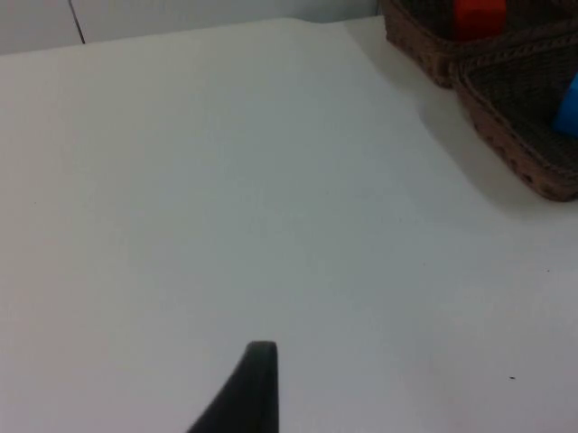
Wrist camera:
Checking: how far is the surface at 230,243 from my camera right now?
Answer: 506 millimetres
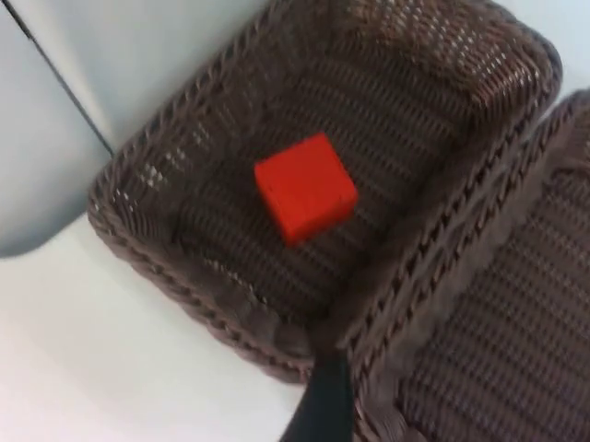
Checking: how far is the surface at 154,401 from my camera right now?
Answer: 382 millimetres
